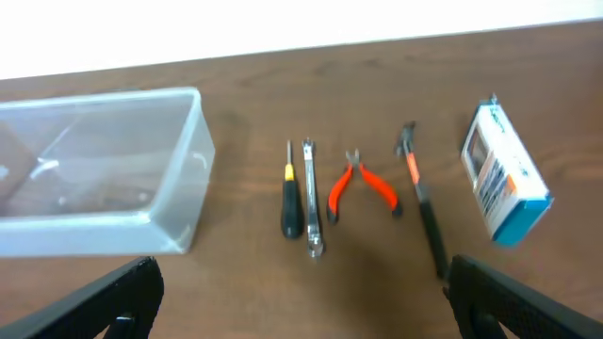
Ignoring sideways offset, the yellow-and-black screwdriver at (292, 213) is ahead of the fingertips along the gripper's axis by 218 mm.
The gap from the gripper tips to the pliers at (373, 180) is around 287 mm.
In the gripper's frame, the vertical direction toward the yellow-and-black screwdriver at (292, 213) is down.
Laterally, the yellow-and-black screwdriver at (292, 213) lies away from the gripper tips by 8 mm left.
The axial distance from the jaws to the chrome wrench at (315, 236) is 197 mm.
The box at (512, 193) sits 259 mm from the gripper's fingertips.
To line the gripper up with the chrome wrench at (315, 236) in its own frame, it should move 16 mm right and 132 mm down.
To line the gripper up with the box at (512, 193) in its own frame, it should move 189 mm right and 62 mm down.
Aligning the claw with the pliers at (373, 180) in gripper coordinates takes 88 mm right and 94 mm down.
